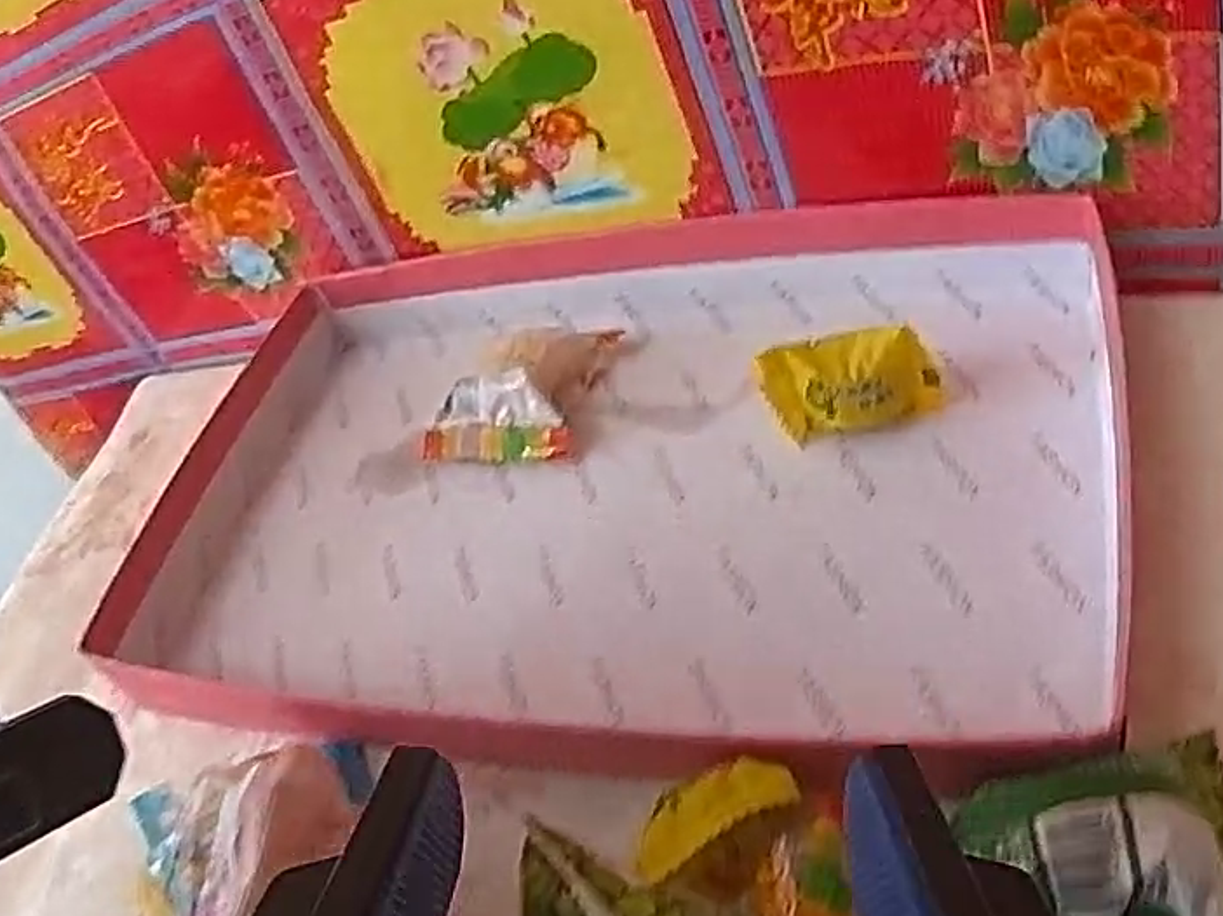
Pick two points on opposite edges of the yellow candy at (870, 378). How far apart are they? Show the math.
Actual size ≈ 4.7 cm
Endpoints: (765, 400), (941, 364)
Size in the image = √((941 − 765)² + (400 − 364)²) = 180 px
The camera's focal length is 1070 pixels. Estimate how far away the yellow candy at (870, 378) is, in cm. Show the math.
Distance from the camera = focal length × actual size / size in the image = 1070 × 4.7 / 180 = 27.9 cm
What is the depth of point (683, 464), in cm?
29.9
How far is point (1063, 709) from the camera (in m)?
0.214
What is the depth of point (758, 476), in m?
0.288
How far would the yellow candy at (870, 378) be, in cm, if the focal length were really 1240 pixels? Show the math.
Distance from the camera = focal length × actual size / size in the image = 1240 × 4.7 / 180 = 32.4 cm
